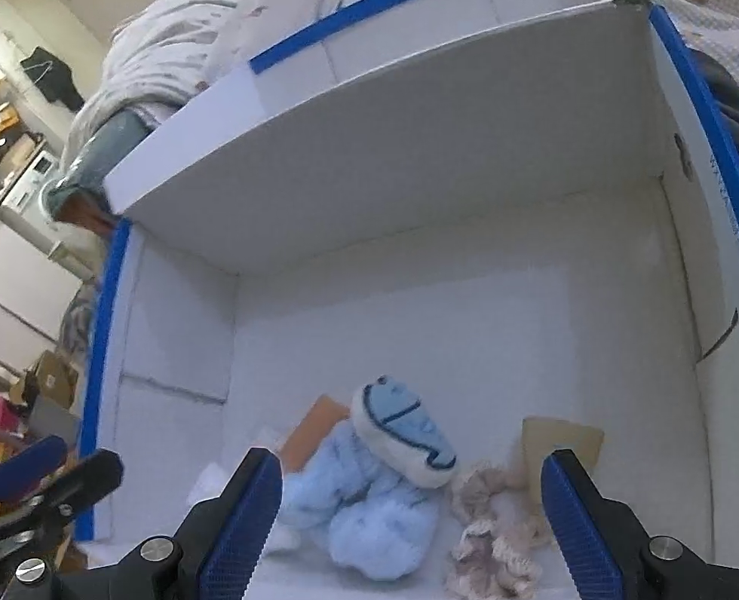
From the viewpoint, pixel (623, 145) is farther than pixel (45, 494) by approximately 0.063 meters.
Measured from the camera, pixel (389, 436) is 0.213 meters away.
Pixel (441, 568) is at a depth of 0.205 meters.
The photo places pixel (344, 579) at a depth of 0.224 meters.
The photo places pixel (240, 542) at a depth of 0.085 meters.
